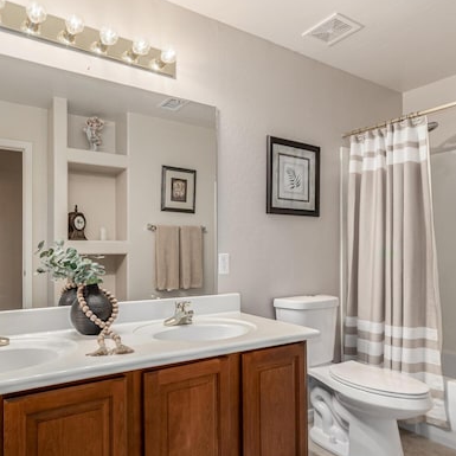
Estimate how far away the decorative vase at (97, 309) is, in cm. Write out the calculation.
Edge pixels: (91, 284), (91, 336)
Real size: about 20.6 cm
Apparent size = 336 - 284 = 52 px
Focal length: about 370 px
Depth = focal length * real size / apparent size = 370 * 20.6 / 52 = 146.6 cm
